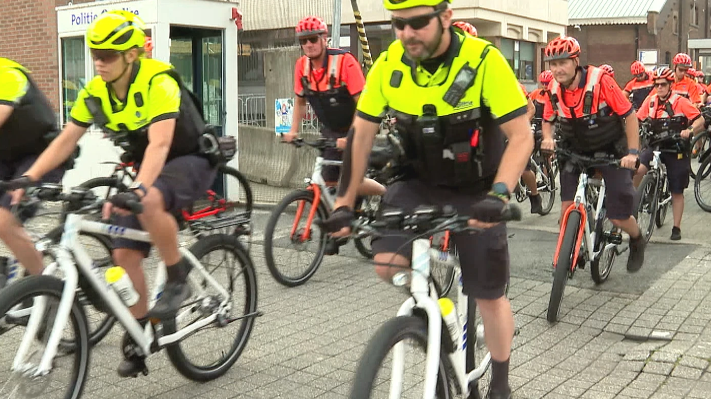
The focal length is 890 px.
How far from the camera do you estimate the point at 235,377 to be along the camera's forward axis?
16.1ft

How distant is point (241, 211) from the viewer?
826 centimetres

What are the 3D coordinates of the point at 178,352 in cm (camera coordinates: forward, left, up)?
(462, 92, -79)

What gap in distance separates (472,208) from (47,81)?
41.6 feet

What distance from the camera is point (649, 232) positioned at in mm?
9315

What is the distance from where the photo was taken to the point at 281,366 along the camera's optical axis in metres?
5.10

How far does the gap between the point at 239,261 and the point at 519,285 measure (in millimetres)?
3038

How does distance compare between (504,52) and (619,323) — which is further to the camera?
(504,52)

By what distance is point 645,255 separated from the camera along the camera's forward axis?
28.2ft

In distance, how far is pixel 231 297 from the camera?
4934 mm

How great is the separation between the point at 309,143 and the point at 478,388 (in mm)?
3764

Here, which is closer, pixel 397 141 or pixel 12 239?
pixel 397 141

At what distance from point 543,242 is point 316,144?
10.2ft

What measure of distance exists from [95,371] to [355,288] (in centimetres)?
263

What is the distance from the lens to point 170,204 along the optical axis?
4418mm

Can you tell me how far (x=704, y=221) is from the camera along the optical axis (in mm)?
10935

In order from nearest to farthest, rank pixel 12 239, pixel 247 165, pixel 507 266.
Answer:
pixel 507 266 < pixel 12 239 < pixel 247 165

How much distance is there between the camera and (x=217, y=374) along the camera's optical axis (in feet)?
16.0

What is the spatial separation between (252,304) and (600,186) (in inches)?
125

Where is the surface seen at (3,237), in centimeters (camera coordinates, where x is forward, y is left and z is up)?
(482, 191, -21)

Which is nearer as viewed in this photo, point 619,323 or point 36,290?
point 36,290

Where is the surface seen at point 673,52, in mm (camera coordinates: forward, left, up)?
(52652, -18730, 8713)

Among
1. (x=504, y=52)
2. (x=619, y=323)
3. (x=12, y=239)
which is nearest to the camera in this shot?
(x=12, y=239)
